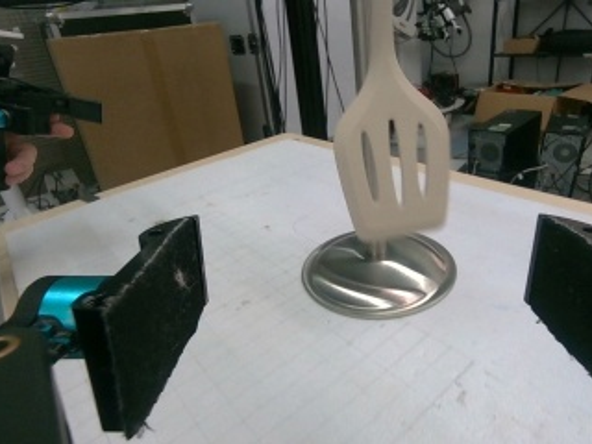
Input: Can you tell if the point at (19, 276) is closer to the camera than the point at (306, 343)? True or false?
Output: false
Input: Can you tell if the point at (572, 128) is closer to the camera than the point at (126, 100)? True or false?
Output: true
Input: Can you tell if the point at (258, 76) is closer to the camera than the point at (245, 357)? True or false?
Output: false
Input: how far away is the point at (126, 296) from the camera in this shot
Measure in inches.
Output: 2.7 in
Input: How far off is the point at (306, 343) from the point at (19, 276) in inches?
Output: 14.6 in
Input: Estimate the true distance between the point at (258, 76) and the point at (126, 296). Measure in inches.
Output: 97.2 in
